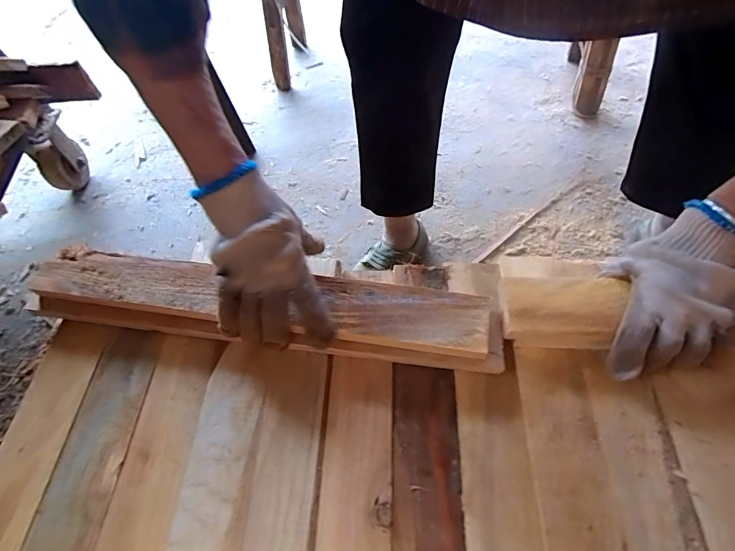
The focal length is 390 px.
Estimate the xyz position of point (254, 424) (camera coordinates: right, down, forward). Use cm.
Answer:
(-10.9, 14.3, 38.0)

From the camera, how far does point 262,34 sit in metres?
1.094

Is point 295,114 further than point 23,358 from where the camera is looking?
Yes

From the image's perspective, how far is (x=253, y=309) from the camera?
365mm

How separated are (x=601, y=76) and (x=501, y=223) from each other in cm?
45.2

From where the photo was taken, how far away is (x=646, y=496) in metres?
0.331

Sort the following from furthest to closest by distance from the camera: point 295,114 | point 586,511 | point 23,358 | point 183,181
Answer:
point 295,114 > point 183,181 > point 23,358 > point 586,511

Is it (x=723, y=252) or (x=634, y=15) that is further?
(x=634, y=15)

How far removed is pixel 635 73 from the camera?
1.064 metres

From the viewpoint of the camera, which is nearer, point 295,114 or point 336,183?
point 336,183

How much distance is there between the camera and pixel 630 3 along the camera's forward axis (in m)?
0.393

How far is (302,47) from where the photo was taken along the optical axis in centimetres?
117.4

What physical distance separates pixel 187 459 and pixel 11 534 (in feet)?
0.504

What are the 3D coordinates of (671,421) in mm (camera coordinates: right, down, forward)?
(281, 135, 365)

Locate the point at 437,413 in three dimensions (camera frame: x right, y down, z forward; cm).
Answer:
(6.8, 13.5, 38.5)

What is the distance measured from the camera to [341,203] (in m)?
0.871

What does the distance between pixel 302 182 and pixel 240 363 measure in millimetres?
591

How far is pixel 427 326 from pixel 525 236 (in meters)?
0.497

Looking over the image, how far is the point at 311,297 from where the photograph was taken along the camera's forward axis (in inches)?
14.73

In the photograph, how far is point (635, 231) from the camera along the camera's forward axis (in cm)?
76.9

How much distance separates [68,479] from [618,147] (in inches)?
43.99

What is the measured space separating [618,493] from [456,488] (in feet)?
0.442

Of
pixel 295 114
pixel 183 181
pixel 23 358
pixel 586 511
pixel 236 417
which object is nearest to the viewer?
pixel 586 511
